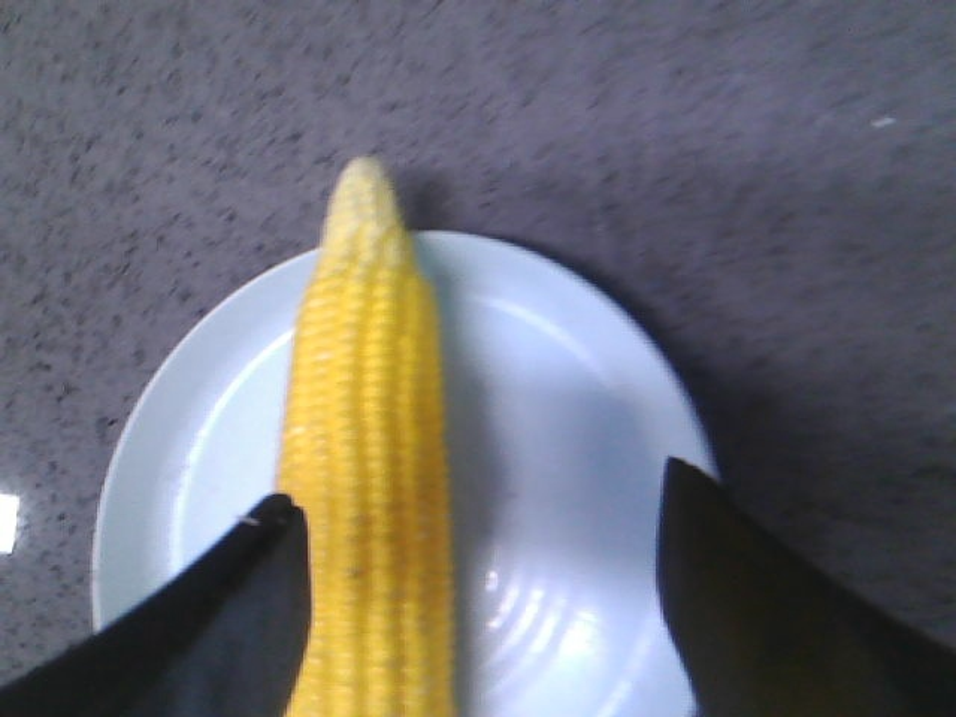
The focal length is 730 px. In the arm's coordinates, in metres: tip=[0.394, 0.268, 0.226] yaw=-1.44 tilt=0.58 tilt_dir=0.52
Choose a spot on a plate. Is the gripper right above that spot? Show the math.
Plate: pixel (569, 410)
Spot straight below the gripper: (572, 509)
Gap right in the image ≈ 0.001 m
Gap up in the image ≈ 0.028 m
Image right, in the arm's axes = (cos(yaw), sin(yaw)) = (cos(-1.44), sin(-1.44)) = (0.130, -0.991)
Image up, in the arm's axes = (-sin(yaw), cos(yaw)) = (0.991, 0.130)
Move = gap right * image right + gap up * image up = 0.001 * (0.130, -0.991) + 0.028 * (0.991, 0.130) = (0.028, 0.003) m
Target = tip + move = (0.394, 0.268) + (0.028, 0.003) = (0.422, 0.271) m
Length of the move = sqrt(0.028^2 + 0.003^2) = 0.028 m
Lined up (within 0.02 m)? 0.028 >= 0.02, so no
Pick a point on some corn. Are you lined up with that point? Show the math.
Corn: pixel (363, 433)
Spot straight below the gripper: (572, 509)
Gap right in the image ≈ -0.043 m
Gap up in the image ≈ 0.021 m
Image right, in the arm's axes = (cos(yaw), sin(yaw)) = (cos(-1.44), sin(-1.44)) = (0.130, -0.991)
Image up, in the arm's axes = (-sin(yaw), cos(yaw)) = (0.991, 0.130)
Move = gap right * image right + gap up * image up = -0.043 * (0.130, -0.991) + 0.021 * (0.991, 0.130) = (0.015, 0.045) m
Target = tip + move = (0.394, 0.268) + (0.015, 0.045) = (0.409, 0.313) m
Length of the move = sqrt(0.015^2 + 0.045^2) = 0.047 m
Lined up (within 0.02 m)? 0.047 >= 0.02, so no
